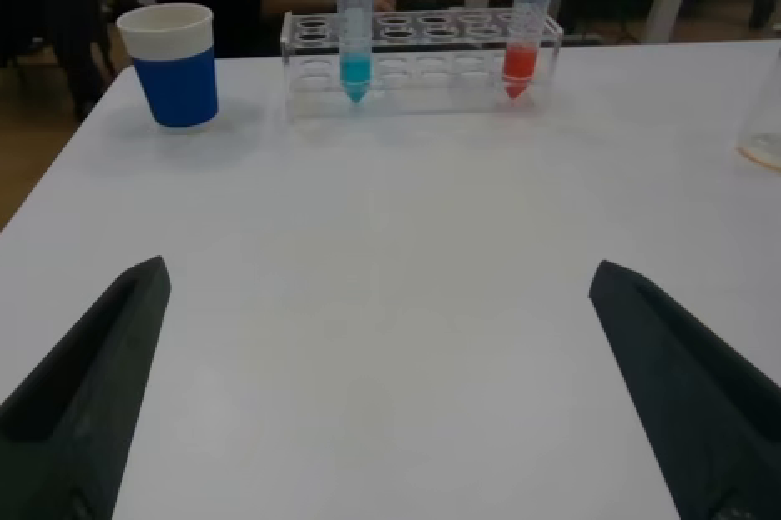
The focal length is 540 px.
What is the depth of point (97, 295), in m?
0.331
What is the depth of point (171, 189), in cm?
41.6
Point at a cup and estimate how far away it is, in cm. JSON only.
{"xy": [171, 75], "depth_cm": 44.2}
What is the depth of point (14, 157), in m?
1.965
